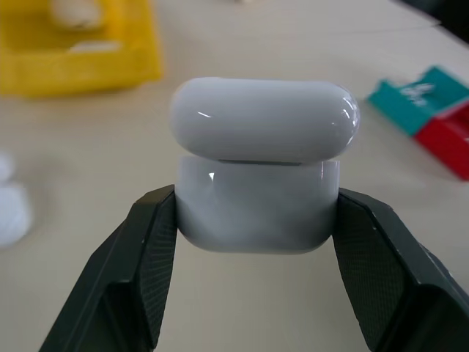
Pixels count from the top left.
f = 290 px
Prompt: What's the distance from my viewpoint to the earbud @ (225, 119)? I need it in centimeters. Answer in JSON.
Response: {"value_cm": 7.3}

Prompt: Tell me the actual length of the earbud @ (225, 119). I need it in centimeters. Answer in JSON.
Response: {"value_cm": 4.9}

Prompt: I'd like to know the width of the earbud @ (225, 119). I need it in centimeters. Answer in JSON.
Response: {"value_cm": 2.2}

